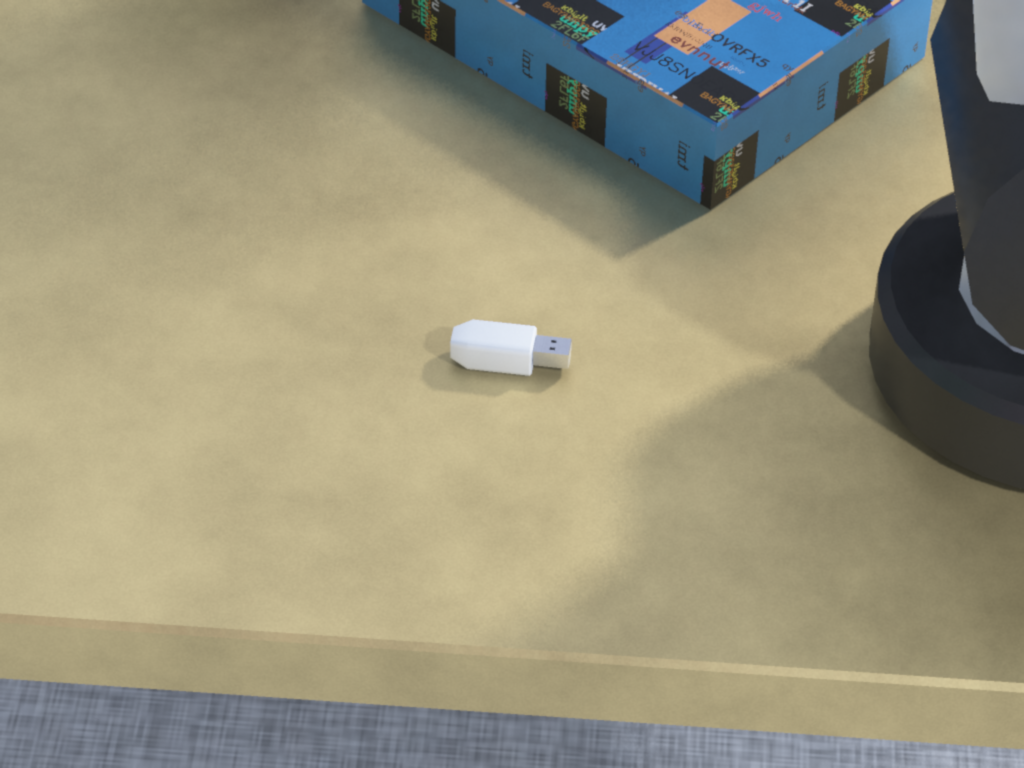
Q: Which of the point at 998,206 and the point at 632,126 is at the greater distance from the camera? Tell me briefly.
A: The point at 632,126, it's more distant.
Q: whether the point at 479,308 is farther from the viewer than the point at 105,689
Reply YES or NO.
A: NO
Q: Is the camera more than 0.66 m away from the point at 554,397? Reply YES or NO.
A: YES
Q: What is the distance between the camera and the plug @ 507,348? Roughly is fine. Tell me briefly.
A: 1.00 m.
Q: How far off is the point at 921,416 from whoever took this picture? Roughly is fine. Tell me briefly.
A: 0.98 m or so.
